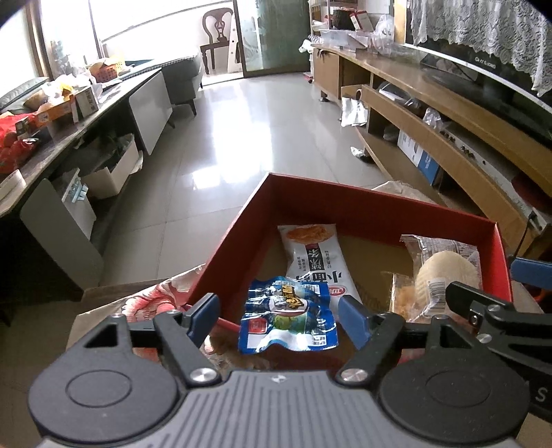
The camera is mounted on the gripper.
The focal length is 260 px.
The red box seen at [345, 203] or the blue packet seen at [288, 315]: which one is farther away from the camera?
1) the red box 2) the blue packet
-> 1
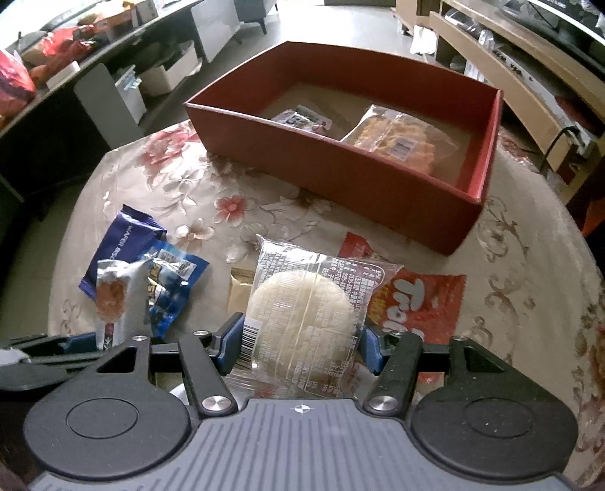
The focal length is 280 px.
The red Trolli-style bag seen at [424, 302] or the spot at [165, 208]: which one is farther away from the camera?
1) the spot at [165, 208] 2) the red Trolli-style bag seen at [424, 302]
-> 1
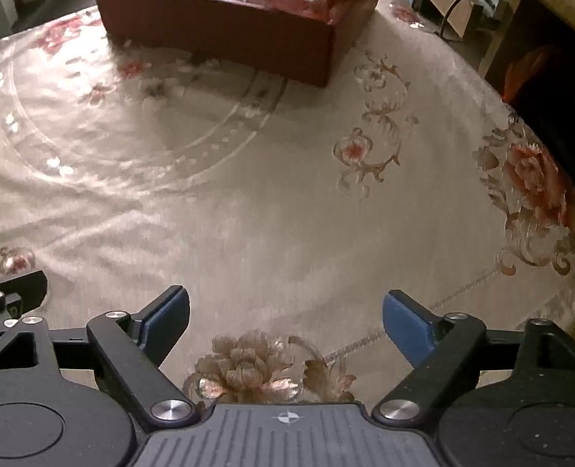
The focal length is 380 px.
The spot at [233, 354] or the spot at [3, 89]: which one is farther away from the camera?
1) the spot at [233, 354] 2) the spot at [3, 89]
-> 2
